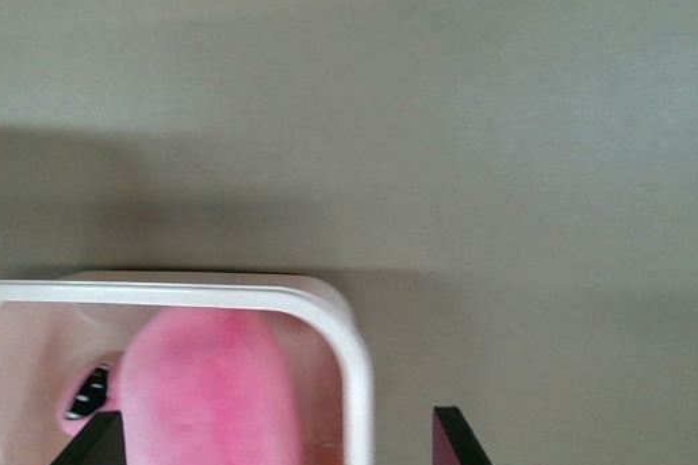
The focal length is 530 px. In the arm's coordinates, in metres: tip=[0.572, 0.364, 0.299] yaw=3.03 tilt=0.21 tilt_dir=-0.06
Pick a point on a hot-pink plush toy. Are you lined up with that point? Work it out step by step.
Hot-pink plush toy: pixel (200, 387)
Where the gripper would land: (372, 252)
Gap right in the image ≈ -0.105 m
Gap up in the image ≈ -0.073 m
Image right, in the arm's axes = (cos(yaw), sin(yaw)) = (cos(3.03), sin(3.03)) = (-0.994, 0.111)
Image up, in the arm's axes = (-sin(yaw), cos(yaw)) = (-0.111, -0.994)
Move = gap right × image right + gap up × image up = -0.105 × (-0.994, 0.111) + (-0.073) × (-0.111, -0.994) = (0.112, 0.061) m
Goal = tip + move = (0.572, 0.364) + (0.112, 0.061) = (0.684, 0.425) m
Distance to move = √(0.112² + 0.061²) = 0.128 m
Lined up (within 0.02 m)? 0.128 ≥ 0.02, so no
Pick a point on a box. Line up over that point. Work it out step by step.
Box: pixel (0, 344)
Where the gripper would land: (372, 252)
Gap right in the image ≈ -0.299 m
Gap up in the image ≈ -0.067 m
Image right, in the arm's axes = (cos(yaw), sin(yaw)) = (cos(3.03), sin(3.03)) = (-0.994, 0.111)
Image up, in the arm's axes = (-sin(yaw), cos(yaw)) = (-0.111, -0.994)
Move = gap right × image right + gap up × image up = -0.299 × (-0.994, 0.111) + (-0.067) × (-0.111, -0.994) = (0.305, 0.033) m
Goal = tip + move = (0.572, 0.364) + (0.305, 0.033) = (0.877, 0.397) m
Distance to move = √(0.305² + 0.033²) = 0.307 m
Lined up already (within 0.02 m)? 0.307 ≥ 0.02, so no
